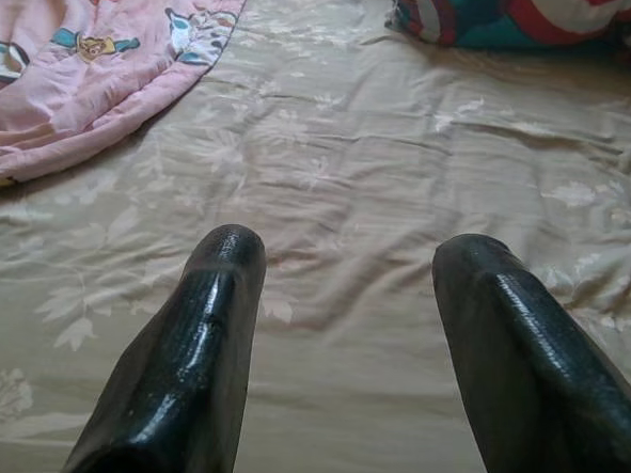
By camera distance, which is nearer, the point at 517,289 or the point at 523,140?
the point at 517,289

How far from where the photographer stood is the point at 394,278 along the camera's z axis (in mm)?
459

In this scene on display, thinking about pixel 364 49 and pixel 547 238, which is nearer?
pixel 547 238

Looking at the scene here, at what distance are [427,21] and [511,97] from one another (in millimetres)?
227

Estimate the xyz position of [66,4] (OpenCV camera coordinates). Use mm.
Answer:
(-425, -396, 723)

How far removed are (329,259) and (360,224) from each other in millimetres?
70

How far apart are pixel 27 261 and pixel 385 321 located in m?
0.355

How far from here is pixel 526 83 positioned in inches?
31.74

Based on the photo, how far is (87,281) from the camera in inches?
16.17

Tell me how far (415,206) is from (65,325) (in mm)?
403

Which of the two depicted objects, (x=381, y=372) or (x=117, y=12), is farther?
(x=117, y=12)

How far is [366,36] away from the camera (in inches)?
33.87

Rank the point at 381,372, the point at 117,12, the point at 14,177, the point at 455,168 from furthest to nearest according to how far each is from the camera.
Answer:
1. the point at 117,12
2. the point at 455,168
3. the point at 14,177
4. the point at 381,372

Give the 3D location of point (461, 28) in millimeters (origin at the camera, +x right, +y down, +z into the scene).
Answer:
(283, -404, 818)

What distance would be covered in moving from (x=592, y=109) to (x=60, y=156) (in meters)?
0.856

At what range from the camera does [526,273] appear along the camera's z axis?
2.99 inches

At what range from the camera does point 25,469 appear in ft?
1.011

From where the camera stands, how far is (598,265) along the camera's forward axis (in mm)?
506

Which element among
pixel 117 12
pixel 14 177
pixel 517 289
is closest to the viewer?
pixel 517 289

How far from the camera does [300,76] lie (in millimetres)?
729

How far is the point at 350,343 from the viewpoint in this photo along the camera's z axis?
403 millimetres

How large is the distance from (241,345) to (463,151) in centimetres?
63.1

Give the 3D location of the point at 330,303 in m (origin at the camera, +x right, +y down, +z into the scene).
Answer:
(0.014, 0.067, 0.428)
